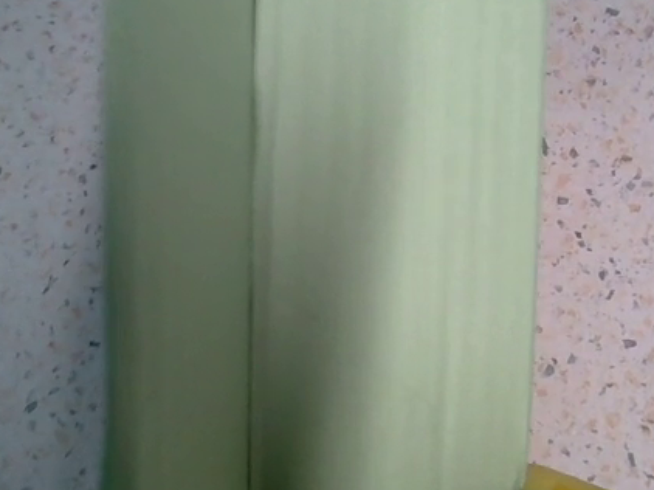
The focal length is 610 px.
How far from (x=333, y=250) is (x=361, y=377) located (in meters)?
0.017

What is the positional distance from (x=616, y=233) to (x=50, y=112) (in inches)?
7.56

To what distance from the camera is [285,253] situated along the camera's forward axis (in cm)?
7.7

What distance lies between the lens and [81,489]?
195 millimetres

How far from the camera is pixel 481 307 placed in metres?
0.079

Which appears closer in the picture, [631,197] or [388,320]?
[388,320]

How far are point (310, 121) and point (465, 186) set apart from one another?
22 millimetres

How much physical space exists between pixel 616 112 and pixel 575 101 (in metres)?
0.013

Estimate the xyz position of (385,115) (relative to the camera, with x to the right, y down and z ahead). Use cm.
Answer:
(0.8, -1.7, 8.0)

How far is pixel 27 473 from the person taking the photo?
199 mm

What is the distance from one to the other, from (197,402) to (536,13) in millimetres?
68

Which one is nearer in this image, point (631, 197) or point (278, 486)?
point (278, 486)

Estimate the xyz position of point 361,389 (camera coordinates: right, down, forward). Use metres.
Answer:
(0.004, 0.018, 0.076)

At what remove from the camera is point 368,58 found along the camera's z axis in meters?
0.080

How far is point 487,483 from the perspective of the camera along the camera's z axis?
3.03 inches

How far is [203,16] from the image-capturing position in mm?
80

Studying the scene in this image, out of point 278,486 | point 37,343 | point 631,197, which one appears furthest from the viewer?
point 37,343

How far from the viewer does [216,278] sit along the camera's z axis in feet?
0.251

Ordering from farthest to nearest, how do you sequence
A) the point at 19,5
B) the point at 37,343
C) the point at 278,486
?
the point at 19,5 → the point at 37,343 → the point at 278,486

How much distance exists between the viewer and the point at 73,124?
0.711ft

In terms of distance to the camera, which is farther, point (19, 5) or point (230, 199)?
point (19, 5)

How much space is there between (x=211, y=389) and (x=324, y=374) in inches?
0.55

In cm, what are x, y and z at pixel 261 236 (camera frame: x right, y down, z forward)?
(-0.8, -0.1, 7.7)
